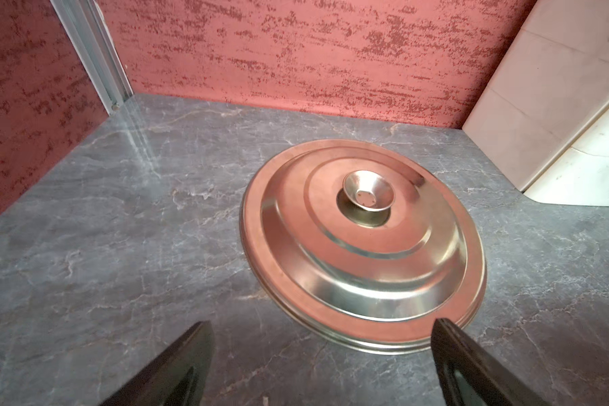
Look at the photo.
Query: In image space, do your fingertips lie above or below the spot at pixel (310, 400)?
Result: The fingertips appear above the spot at pixel (310, 400) in the shot.
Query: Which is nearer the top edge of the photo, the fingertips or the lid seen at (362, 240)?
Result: The lid seen at (362, 240) is closer to the top edge than the fingertips.
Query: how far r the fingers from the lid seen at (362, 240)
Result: I estimate 0.125 metres.
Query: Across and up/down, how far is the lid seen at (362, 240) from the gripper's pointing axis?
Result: Shift 0.037 metres to the right and 0.039 metres down.
